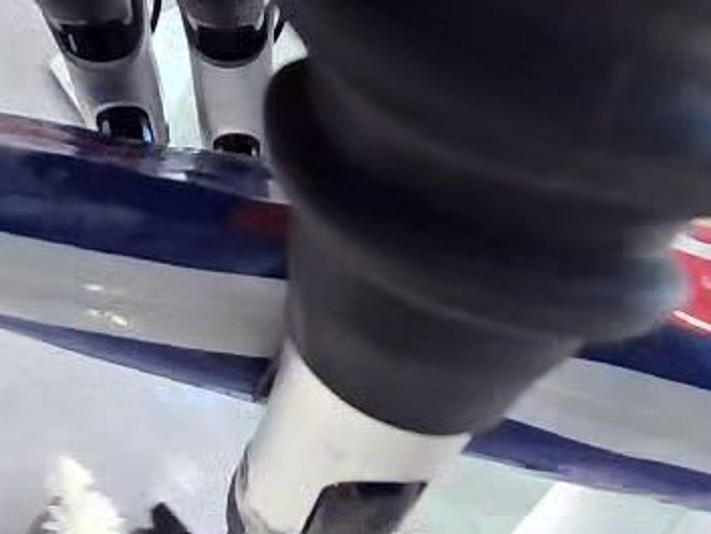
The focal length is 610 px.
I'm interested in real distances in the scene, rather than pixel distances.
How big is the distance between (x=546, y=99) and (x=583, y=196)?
1.1 centimetres

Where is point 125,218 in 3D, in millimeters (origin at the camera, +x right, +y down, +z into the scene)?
(-38, -8, 98)

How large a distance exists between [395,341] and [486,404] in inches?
0.65

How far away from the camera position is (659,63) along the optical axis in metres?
0.047

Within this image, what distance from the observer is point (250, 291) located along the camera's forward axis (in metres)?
0.098

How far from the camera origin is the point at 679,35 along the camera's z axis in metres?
0.046

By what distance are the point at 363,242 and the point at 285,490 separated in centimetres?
5.2

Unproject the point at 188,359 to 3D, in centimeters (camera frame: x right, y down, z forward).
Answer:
(-2.9, 1.6, 10.2)

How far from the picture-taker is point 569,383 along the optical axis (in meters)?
0.104

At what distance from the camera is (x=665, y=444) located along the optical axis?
10.4 cm

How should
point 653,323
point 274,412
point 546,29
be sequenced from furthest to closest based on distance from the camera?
point 274,412, point 653,323, point 546,29

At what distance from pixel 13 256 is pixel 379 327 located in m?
0.066

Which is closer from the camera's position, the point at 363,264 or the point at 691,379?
the point at 363,264

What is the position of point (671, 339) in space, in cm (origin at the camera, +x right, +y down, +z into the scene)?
(4.7, 1.1, 9.6)

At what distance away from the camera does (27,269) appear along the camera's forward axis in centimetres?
9.7

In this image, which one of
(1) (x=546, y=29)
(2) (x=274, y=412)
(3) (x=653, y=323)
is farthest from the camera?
(2) (x=274, y=412)

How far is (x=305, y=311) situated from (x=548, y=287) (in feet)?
0.094

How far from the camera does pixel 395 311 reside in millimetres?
67

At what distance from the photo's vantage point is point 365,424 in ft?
0.267

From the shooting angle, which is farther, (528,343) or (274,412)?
(274,412)

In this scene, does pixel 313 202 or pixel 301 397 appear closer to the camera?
pixel 313 202

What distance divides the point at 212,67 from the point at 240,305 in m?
0.052

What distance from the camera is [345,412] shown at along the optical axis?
81mm
